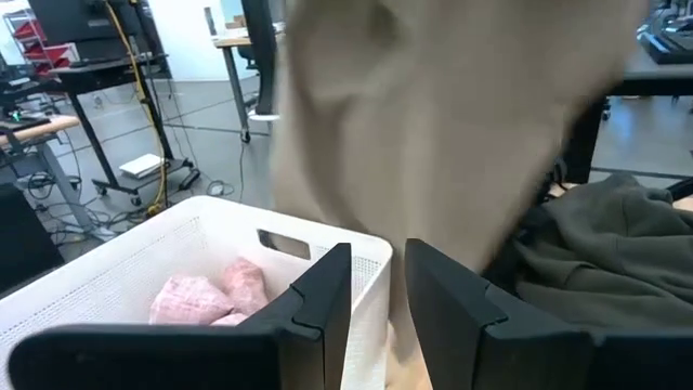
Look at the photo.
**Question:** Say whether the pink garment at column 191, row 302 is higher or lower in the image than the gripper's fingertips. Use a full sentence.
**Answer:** In the image, the pink garment at column 191, row 302 appears lower than the gripper's fingertips.

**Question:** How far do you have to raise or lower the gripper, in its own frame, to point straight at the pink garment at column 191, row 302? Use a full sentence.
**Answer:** In the end effector frame, the vertical misalignment between the approach axis and the pink garment at column 191, row 302 is 6.0 inches down.

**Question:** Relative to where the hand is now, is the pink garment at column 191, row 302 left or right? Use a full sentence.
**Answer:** Compared with the jaws, the pink garment at column 191, row 302 is off to the left.

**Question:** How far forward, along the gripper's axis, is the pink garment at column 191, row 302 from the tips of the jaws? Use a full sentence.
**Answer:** Projected onto the approach axis, the distance from the fingertips to the pink garment at column 191, row 302 comes to 7.2 inches.

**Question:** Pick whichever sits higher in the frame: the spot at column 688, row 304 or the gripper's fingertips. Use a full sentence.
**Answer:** In the frame, the gripper's fingertips appear higher than the spot at column 688, row 304.

